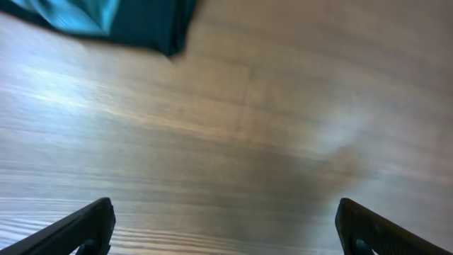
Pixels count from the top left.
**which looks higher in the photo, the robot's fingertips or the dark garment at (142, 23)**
In the photo, the dark garment at (142, 23) appears higher than the robot's fingertips.

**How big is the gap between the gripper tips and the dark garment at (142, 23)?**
Around 221 mm to the dark garment at (142, 23).

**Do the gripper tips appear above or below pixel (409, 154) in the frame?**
The gripper tips appear below pixel (409, 154) in the frame.

